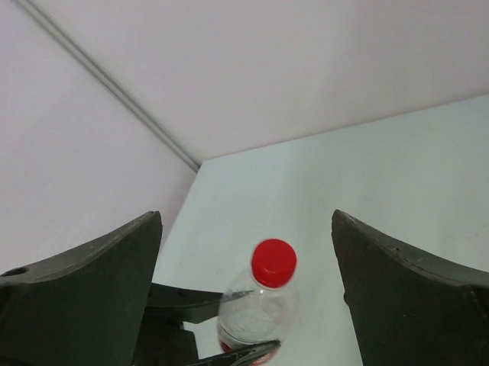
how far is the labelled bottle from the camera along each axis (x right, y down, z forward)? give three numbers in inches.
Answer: (0.3, 3.8, 9.2)
